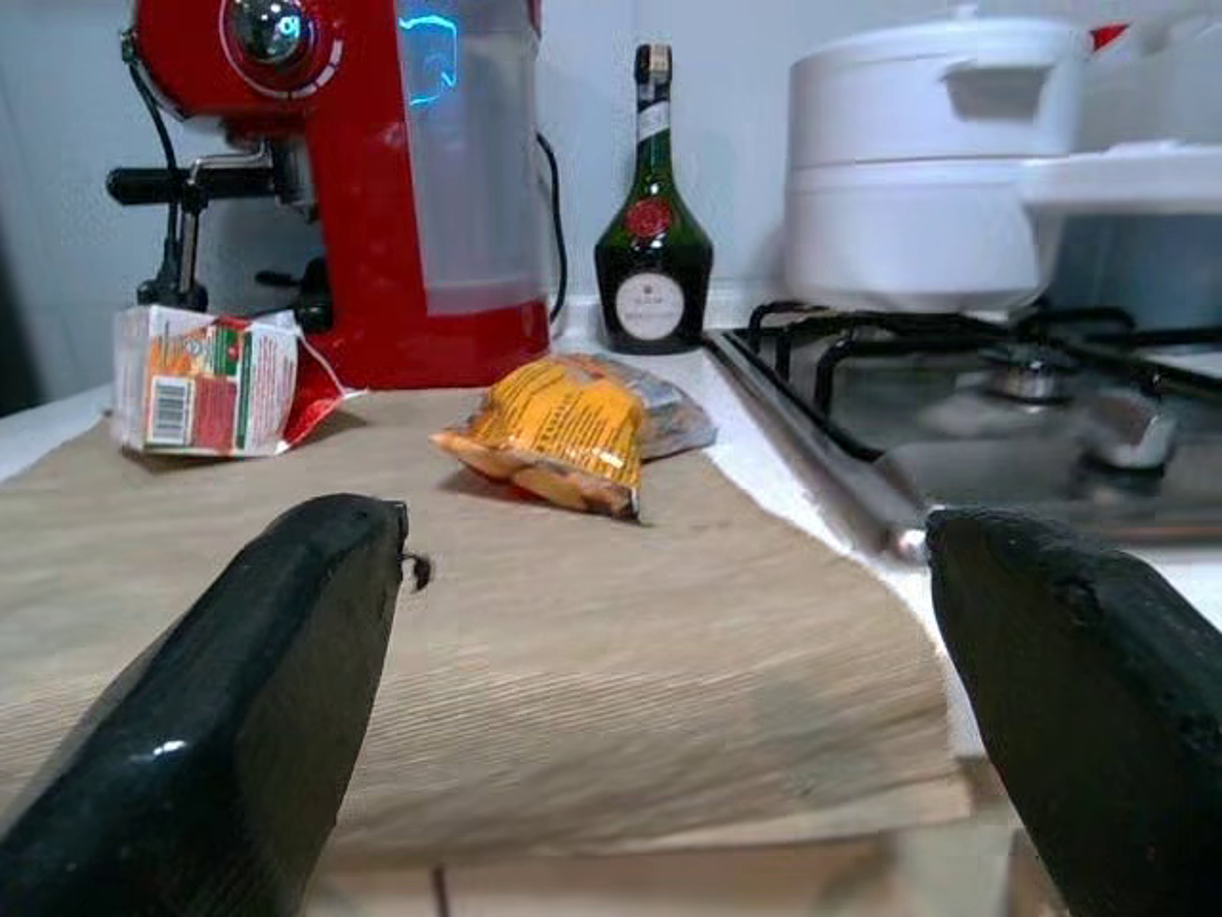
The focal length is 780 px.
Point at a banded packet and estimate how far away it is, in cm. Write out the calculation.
Pixel: (214, 386)
Opposite edges: (226, 455), (232, 318)
Size in pixels = sqrt((232 - 226)**2 + (455 - 318)**2) = 137 px
Actual size ~ 6.8 cm
Distance from the camera = focal length * actual size / size in pixels = 780 * 6.8 / 137 = 38.7 cm
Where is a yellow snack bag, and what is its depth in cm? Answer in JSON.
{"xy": [554, 430], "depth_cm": 30.7}
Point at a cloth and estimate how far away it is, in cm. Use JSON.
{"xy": [684, 679], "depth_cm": 20.4}
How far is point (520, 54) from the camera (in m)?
0.54
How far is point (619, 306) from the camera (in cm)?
64.4
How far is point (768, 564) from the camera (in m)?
0.26
